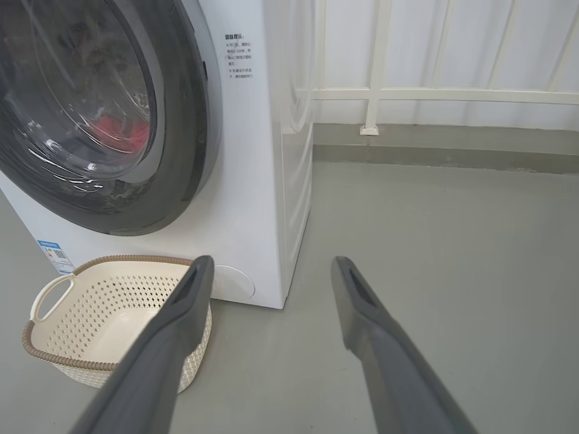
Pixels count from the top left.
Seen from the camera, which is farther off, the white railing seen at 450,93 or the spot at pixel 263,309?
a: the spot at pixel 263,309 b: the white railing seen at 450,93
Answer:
b
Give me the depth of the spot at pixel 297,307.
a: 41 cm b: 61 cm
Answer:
b
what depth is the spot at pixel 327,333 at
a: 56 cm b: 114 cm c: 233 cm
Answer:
a
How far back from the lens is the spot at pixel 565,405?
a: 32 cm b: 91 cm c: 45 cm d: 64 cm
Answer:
c
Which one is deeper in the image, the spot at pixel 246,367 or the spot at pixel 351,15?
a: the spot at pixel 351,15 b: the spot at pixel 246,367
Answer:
a
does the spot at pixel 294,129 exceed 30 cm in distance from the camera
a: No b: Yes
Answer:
b
